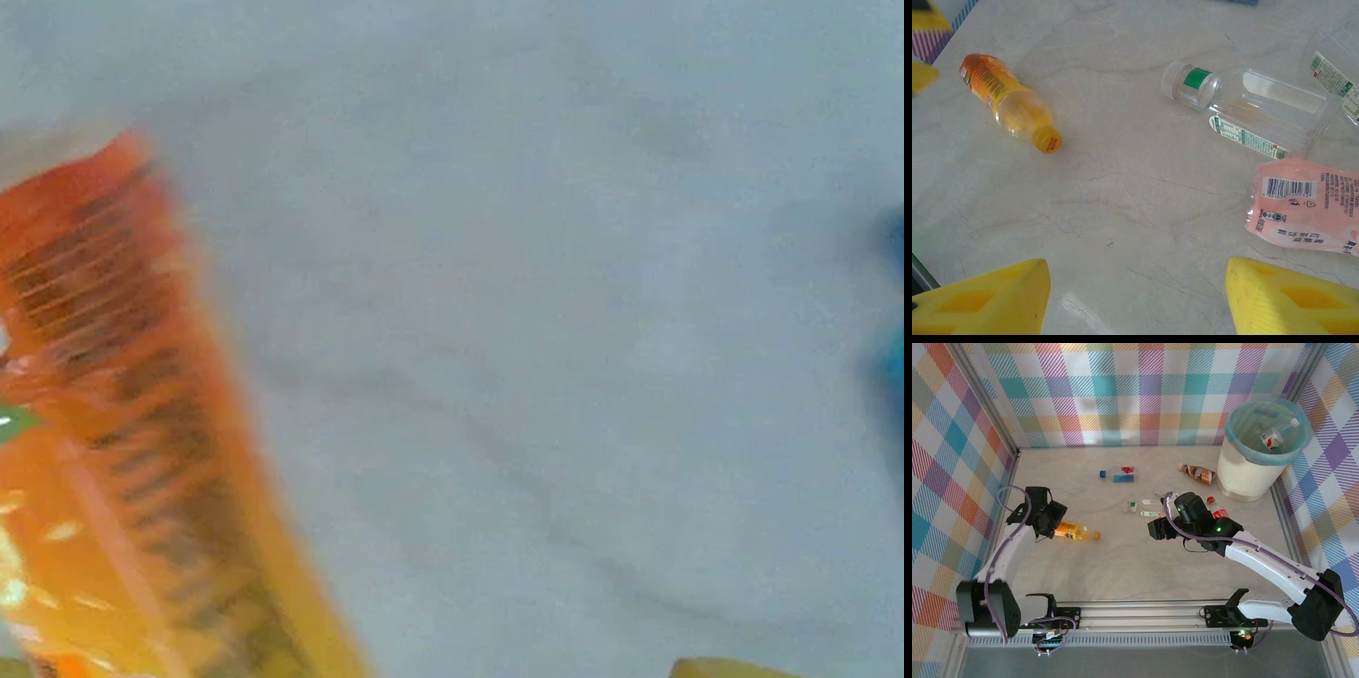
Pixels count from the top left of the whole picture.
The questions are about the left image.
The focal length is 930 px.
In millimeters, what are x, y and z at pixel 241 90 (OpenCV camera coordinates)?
(-48, -56, 206)

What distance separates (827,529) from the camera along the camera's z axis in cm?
36.0

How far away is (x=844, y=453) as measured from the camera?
0.361m

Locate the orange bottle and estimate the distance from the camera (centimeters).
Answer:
[102, 523], 13.7 centimeters

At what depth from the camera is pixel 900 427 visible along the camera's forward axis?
1.253 feet

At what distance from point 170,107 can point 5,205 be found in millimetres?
76

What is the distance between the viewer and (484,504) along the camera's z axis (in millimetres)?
261

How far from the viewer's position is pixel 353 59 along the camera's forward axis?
0.223 meters

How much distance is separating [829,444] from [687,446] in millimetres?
77

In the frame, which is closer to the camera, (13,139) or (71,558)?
(71,558)

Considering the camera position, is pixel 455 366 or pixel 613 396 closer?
pixel 455 366

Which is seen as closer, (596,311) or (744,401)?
(596,311)

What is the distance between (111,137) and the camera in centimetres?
19.0

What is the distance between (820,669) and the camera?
36.8 cm

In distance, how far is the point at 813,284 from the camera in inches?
13.34

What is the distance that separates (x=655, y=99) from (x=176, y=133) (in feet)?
0.492

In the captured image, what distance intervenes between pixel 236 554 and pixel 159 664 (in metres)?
0.022

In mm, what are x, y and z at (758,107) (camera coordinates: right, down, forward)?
(98, -75, 312)
